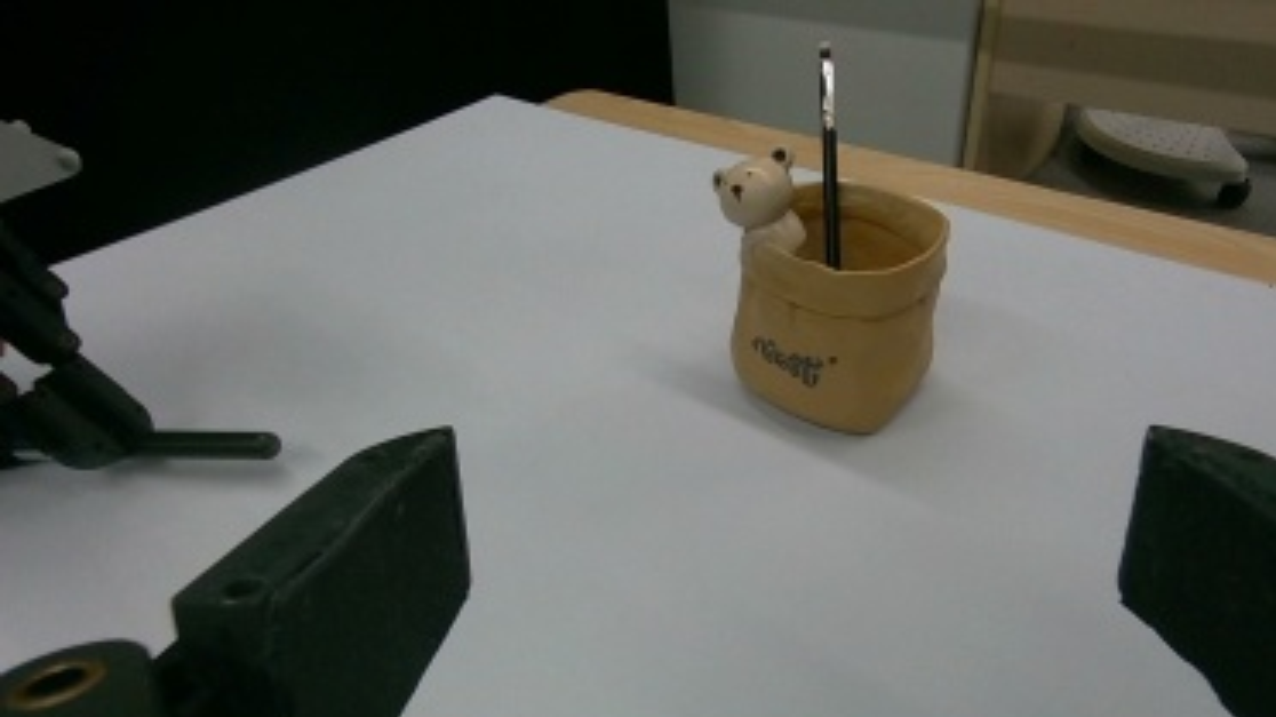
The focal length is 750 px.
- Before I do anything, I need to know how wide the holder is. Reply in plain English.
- The true width of the holder is 7.3 cm.
